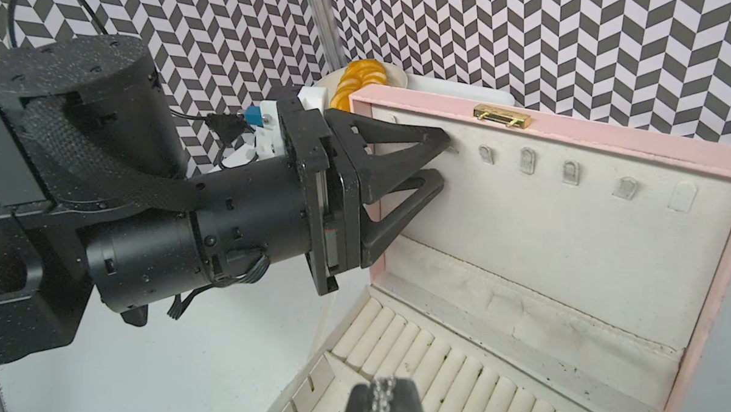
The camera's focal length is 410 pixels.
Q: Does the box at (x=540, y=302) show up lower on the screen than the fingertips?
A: no
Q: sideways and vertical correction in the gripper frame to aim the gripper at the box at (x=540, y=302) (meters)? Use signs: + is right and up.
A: (0.127, -0.121)
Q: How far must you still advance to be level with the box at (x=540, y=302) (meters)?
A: 0.150
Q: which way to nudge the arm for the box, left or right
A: right
